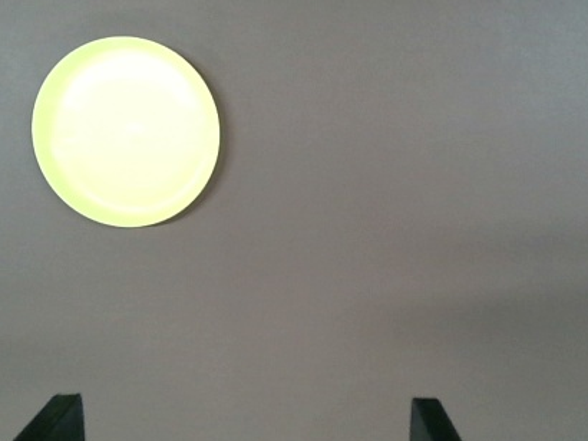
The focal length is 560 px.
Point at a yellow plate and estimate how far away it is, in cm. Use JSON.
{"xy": [125, 121], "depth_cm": 55.4}
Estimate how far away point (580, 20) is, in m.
0.539
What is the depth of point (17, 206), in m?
0.568
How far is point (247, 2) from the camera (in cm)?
54.2
